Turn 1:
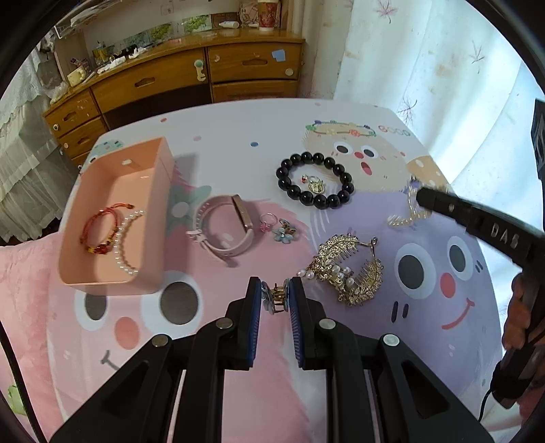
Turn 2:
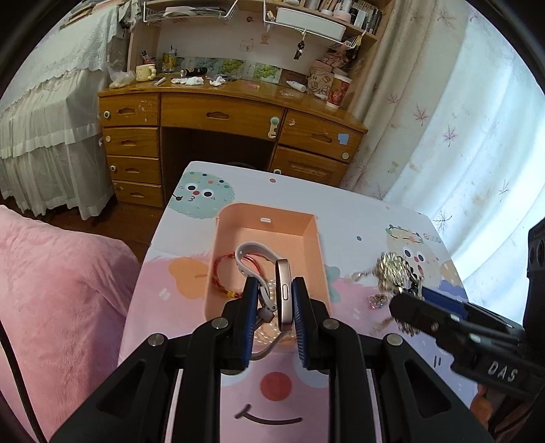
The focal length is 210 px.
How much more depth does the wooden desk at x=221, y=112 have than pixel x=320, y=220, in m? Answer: 0.319 metres.
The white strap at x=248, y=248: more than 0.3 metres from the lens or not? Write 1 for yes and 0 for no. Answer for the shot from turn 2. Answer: 0
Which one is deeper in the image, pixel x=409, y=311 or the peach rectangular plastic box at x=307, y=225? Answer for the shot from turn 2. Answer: The peach rectangular plastic box at x=307, y=225.
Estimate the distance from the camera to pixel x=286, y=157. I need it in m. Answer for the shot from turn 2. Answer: 0.838 metres.
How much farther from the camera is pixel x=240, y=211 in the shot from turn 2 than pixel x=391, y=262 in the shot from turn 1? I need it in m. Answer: 0.080 metres.
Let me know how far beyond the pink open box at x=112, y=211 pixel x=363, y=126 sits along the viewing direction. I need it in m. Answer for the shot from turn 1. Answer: 0.113 metres.
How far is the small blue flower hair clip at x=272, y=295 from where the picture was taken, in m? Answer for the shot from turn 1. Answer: 0.131 metres.
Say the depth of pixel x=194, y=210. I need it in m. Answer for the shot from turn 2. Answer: 0.310 metres.
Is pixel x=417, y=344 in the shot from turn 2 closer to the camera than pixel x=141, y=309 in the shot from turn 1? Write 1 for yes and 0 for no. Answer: 0
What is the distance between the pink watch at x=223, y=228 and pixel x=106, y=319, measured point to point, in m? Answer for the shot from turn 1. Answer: 0.170 metres.
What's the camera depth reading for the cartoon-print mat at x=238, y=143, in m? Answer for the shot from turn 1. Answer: 0.277 metres.
